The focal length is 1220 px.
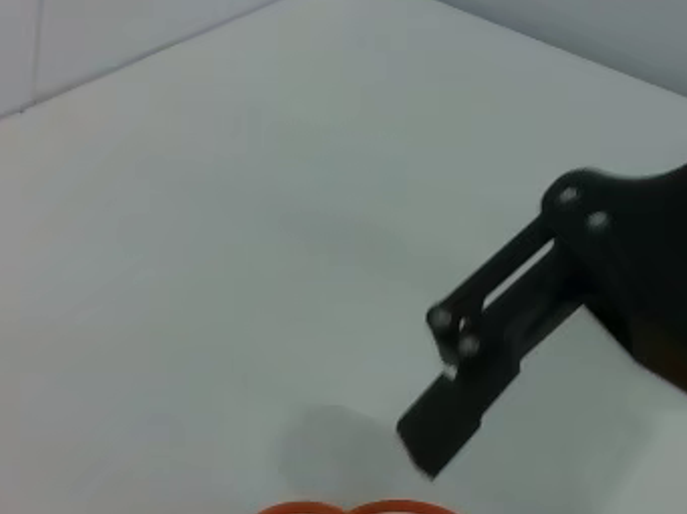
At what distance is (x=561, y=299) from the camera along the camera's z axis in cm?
29.9

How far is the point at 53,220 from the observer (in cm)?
53.5

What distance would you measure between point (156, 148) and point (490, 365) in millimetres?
348

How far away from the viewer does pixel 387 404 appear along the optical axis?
479 mm

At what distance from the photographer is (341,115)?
699 millimetres

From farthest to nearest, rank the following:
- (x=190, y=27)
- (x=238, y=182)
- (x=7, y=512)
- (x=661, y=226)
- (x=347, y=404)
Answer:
(x=190, y=27) > (x=238, y=182) > (x=347, y=404) > (x=7, y=512) > (x=661, y=226)

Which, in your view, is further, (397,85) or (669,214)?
(397,85)

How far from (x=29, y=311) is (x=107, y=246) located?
0.061 meters

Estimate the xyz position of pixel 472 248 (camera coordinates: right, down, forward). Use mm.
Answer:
(63, -4, 603)

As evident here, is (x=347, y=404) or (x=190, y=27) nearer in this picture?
(x=347, y=404)

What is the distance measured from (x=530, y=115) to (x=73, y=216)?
334 mm

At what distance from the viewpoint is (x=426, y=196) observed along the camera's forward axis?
640mm

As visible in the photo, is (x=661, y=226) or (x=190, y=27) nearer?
(x=661, y=226)

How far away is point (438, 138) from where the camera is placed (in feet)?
2.312

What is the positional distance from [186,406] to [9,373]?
0.207 ft

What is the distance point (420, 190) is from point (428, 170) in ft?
0.081

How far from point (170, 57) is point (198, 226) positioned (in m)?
0.183

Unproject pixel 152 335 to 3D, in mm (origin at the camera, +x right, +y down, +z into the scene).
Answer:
(-75, 31, 482)

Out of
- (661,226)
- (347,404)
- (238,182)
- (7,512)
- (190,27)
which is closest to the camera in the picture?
(661,226)

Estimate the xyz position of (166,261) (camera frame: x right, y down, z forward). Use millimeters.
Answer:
(-76, 2, 529)

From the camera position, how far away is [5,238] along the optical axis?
0.515m

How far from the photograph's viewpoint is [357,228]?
1.945 feet

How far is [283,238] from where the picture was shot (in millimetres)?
569
